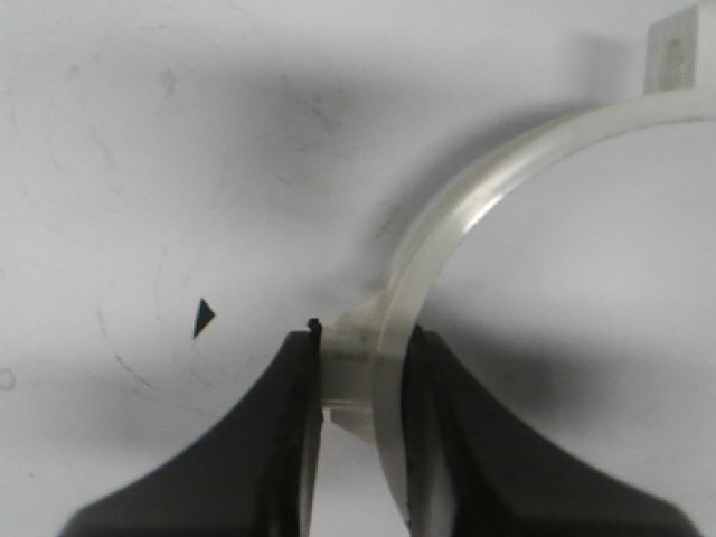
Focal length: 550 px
| the spot at pixel 414,387 distance from viewpoint | 11.0cm |
| the spot at pixel 686,326 distance from viewpoint | 15.2cm |
| the spot at pixel 392,500 distance from viewpoint | 15.2cm |
| the spot at pixel 580,344 distance from viewpoint | 15.0cm |
| the spot at pixel 425,459 distance from viewpoint | 9.6cm |
| the spot at pixel 374,516 distance from viewpoint | 15.2cm |
| the spot at pixel 392,500 / the spot at pixel 374,516 distance | 0.7cm |
| measured depth of the spot at pixel 145,348 | 13.9cm |
